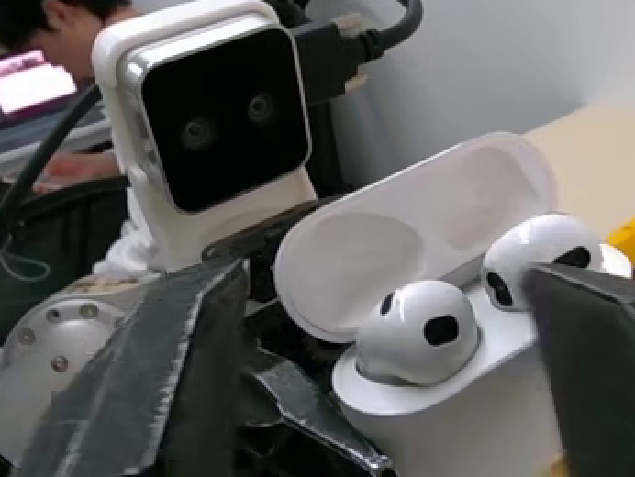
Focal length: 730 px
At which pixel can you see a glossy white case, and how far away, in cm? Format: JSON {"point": [465, 411], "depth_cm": 11.2}
